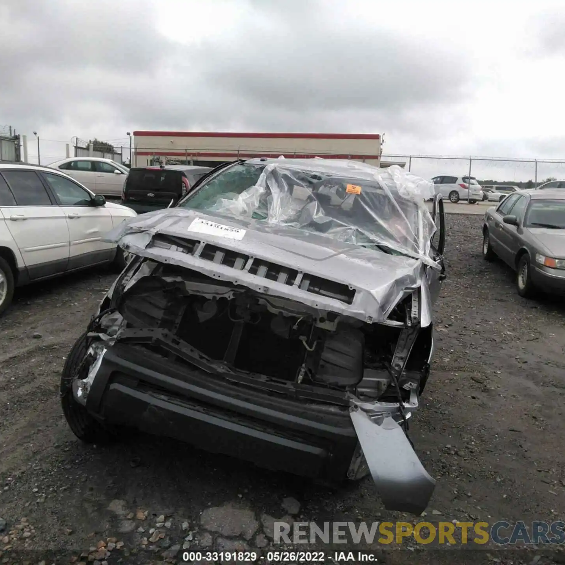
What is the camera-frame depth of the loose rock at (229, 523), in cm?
274.6
